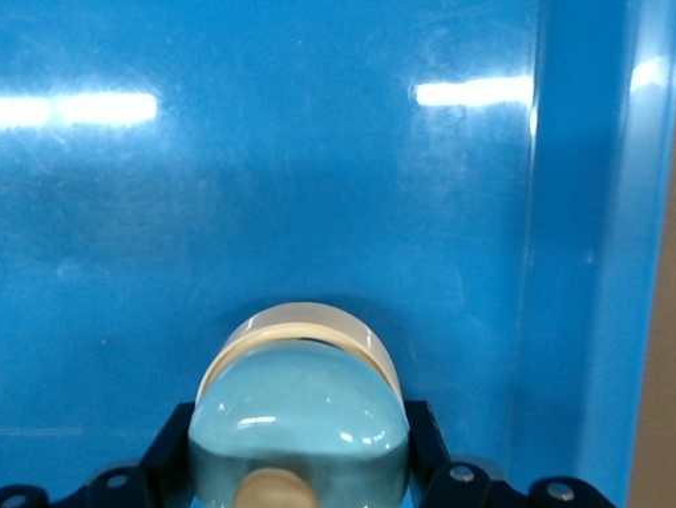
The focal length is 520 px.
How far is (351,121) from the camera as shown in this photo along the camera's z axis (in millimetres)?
151

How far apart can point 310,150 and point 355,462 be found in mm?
86

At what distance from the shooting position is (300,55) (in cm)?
14.7

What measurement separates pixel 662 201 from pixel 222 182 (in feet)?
0.390

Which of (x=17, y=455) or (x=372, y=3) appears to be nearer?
(x=372, y=3)

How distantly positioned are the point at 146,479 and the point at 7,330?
8.9cm

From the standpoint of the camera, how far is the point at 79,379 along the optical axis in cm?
17.2

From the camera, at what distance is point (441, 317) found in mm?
162

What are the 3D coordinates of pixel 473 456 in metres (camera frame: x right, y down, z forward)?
(0.044, 0.066, 0.170)

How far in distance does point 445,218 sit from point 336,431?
71mm

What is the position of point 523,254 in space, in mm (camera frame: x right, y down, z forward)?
(56, 0, 156)

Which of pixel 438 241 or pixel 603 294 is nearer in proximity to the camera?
pixel 603 294

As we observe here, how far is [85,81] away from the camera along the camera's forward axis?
0.151 m

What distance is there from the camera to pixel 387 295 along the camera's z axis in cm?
16.1

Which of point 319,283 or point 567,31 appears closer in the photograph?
point 567,31

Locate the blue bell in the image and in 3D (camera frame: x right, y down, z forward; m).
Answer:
(300,440), at (-0.008, 0.042, 0.118)

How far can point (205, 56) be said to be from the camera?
14.8 centimetres

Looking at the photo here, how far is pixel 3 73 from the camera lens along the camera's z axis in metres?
0.152
